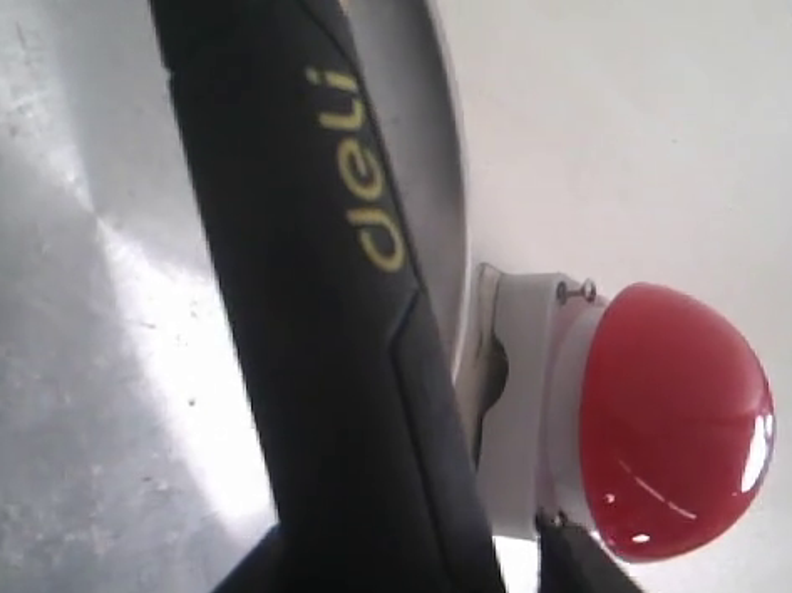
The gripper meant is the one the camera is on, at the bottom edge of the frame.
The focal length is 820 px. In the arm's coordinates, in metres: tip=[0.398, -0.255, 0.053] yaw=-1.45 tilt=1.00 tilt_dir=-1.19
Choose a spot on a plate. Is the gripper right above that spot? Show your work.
Plate: at (46, 419)
Where the gripper would land: (144, 506)
Offset right in the picture ≈ -0.018 m
Offset up in the picture ≈ 0.019 m
Picture right, in the arm's axes = (cos(yaw), sin(yaw)) = (cos(-1.45), sin(-1.45)) = (0.121, -0.993)
Picture up, in the arm's axes = (-sin(yaw), cos(yaw)) = (0.993, 0.121)
Move = offset right * picture right + offset up * picture up = -0.018 * (0.121, -0.993) + 0.019 * (0.993, 0.121) = (0.017, 0.020) m
Target = tip + move = (0.398, -0.255) + (0.017, 0.020) = (0.415, -0.235) m
Distance to move = sqrt(0.017^2 + 0.020^2) = 0.026 m
Lined up (within 0.02 m)? 0.026 >= 0.02, so no
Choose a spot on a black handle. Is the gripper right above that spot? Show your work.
Black handle: at (344, 334)
Where the gripper would land: (144, 506)
Offset right in the picture ≈ -0.027 m (measured parallel to the ground, though from here the point appears right of the landing spot)
Offset up in the picture ≈ 0.038 m
Picture right, in the arm's axes = (cos(yaw), sin(yaw)) = (cos(-1.45), sin(-1.45)) = (0.121, -0.993)
Picture up, in the arm's axes = (-sin(yaw), cos(yaw)) = (0.993, 0.121)
Move = offset right * picture right + offset up * picture up = -0.027 * (0.121, -0.993) + 0.038 * (0.993, 0.121) = (0.034, 0.031) m
Target = tip + move = (0.398, -0.255) + (0.034, 0.031) = (0.432, -0.224) m
Distance to move = sqrt(0.034^2 + 0.031^2) = 0.046 m
Lined up (within 0.02 m)? 0.046 >= 0.02, so no
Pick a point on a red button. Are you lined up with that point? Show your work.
Red button: at (673, 419)
Where the gripper would land: (144, 506)
Offset right in the picture ≈ 0.134 m
Offset up in the picture ≈ 0.001 m
Picture right, in the arm's axes = (cos(yaw), sin(yaw)) = (cos(-1.45), sin(-1.45)) = (0.121, -0.993)
Picture up, in the arm's axes = (-sin(yaw), cos(yaw)) = (0.993, 0.121)
Move = offset right * picture right + offset up * picture up = 0.134 * (0.121, -0.993) + 0.001 * (0.993, 0.121) = (0.017, -0.133) m
Target = tip + move = (0.398, -0.255) + (0.017, -0.133) = (0.415, -0.388) m
Distance to move = sqrt(0.017^2 + (-0.133)^2) = 0.134 m
Lined up (within 0.02 m)? 0.134 >= 0.02, so no
